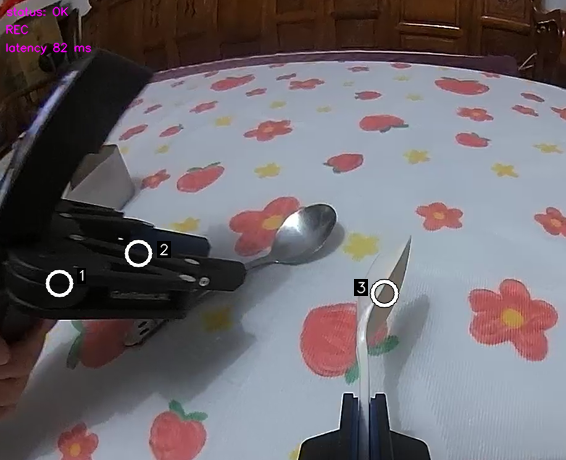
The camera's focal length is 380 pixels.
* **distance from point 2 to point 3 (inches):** 4.5
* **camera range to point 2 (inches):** 6.8
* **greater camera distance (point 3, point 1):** point 3
